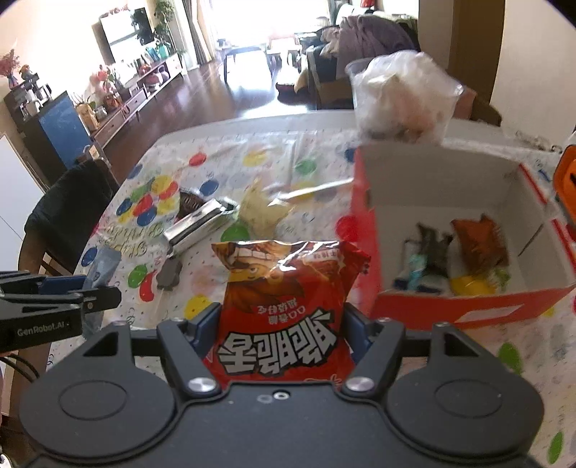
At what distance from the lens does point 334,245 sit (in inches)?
5.36

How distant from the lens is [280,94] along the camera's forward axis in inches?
94.48

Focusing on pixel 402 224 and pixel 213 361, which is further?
pixel 402 224

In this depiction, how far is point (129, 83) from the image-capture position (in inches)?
97.72

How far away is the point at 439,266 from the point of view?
278 millimetres

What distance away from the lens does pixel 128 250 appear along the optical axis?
41.0 cm

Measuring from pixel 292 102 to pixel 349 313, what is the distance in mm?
2663

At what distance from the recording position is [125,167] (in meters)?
2.122

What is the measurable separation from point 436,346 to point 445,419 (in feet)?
0.106

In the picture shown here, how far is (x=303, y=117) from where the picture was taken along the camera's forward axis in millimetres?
593

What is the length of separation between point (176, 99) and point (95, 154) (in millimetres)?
1622

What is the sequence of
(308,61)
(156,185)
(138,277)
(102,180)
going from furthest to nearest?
(308,61) > (102,180) > (156,185) > (138,277)

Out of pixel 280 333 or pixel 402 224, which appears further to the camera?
pixel 402 224

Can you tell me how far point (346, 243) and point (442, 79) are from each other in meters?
0.449

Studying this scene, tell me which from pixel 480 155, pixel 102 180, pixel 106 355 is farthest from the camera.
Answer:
pixel 102 180

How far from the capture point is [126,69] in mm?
2554

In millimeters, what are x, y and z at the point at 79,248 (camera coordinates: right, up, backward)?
(-580, -9, -605)

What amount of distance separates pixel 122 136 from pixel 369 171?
3151 mm

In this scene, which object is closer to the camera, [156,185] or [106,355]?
[106,355]

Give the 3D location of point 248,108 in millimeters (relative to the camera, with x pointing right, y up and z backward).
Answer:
(-341, 1375, -2445)

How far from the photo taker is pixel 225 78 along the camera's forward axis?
117.94 inches

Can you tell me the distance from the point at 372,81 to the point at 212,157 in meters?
0.353

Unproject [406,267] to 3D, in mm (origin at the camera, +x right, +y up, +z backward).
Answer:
(154, -28, -310)
